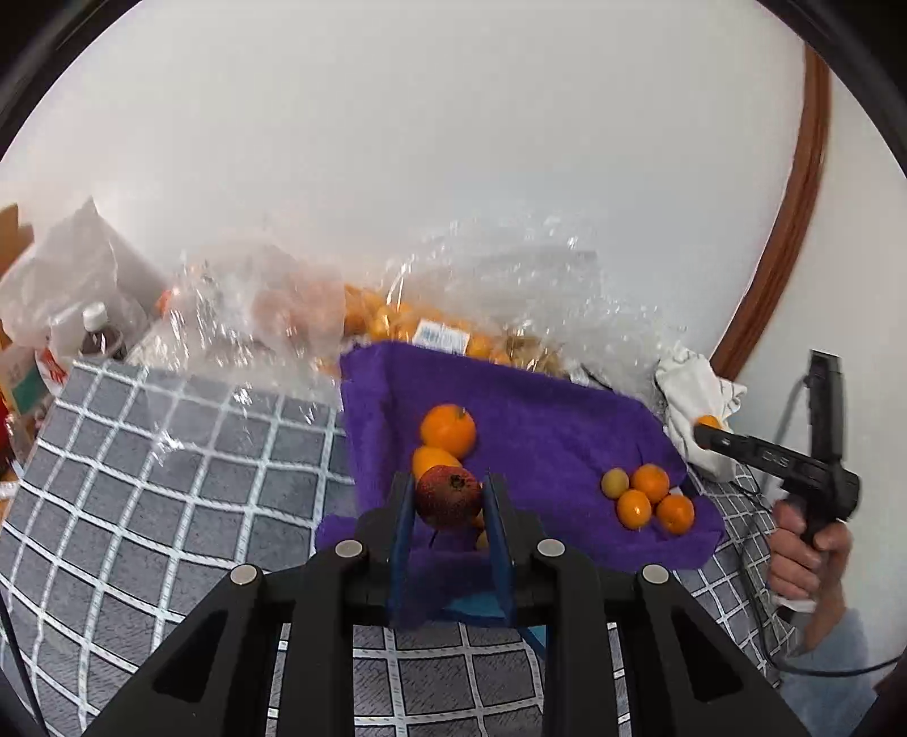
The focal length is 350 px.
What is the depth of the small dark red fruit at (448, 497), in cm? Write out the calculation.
True size ≈ 2.1 cm
Endpoints: (448, 466), (448, 528)
Size in the image = 528 − 466 = 62 px
Distance = focal length × true size / size in the image = 350 × 2.1 / 62 = 11.9 cm
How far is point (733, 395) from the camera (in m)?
0.384
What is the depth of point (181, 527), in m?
0.150
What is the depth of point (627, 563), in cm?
20.8
